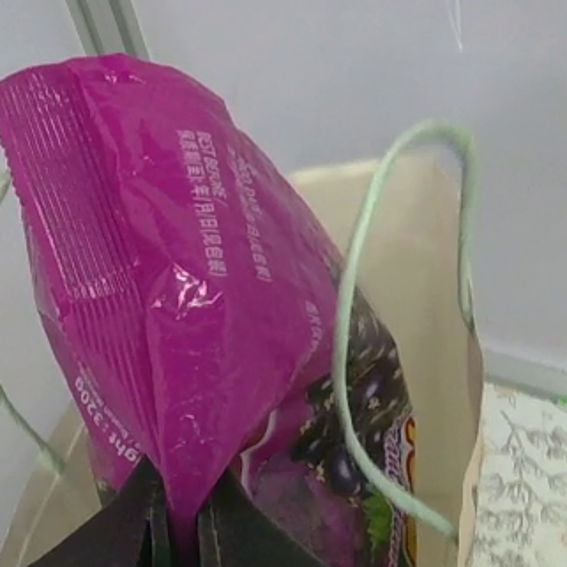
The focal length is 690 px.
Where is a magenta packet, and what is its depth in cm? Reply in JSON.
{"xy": [186, 274], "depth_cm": 11.4}
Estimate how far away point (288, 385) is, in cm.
12.8
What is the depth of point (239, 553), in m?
0.086
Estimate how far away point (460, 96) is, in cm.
38.2
